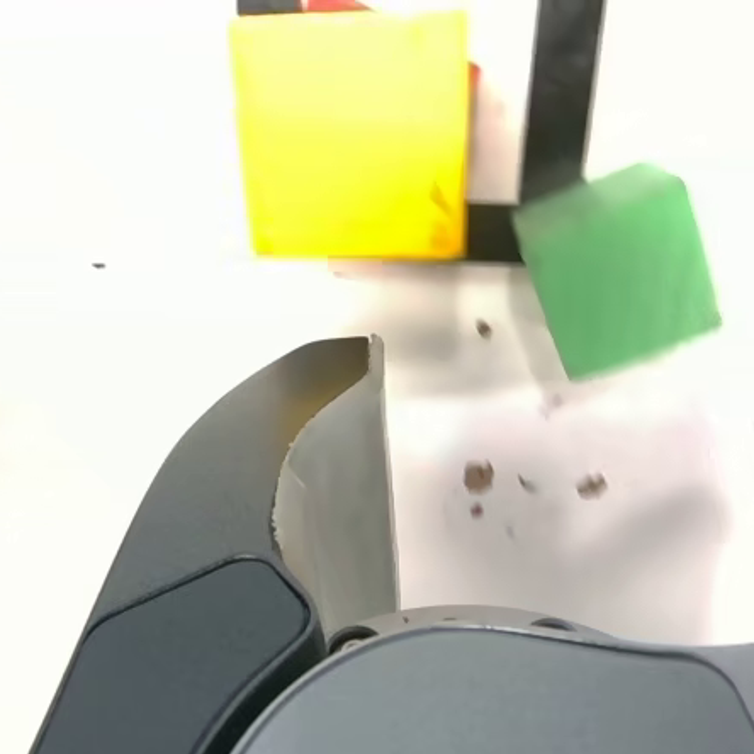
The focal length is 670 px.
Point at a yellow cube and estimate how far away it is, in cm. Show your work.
Pixel: (350, 133)
Endpoints: (236, 130), (472, 130)
Span in pixels = 472 − 236 = 236 px
True span ≈ 4.1 cm
Depth = focal length × true span / span in pixels = 670 × 4.1 / 236 = 11.6 cm
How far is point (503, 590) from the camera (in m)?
0.26
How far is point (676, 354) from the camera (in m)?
0.21
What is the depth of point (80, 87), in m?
0.19
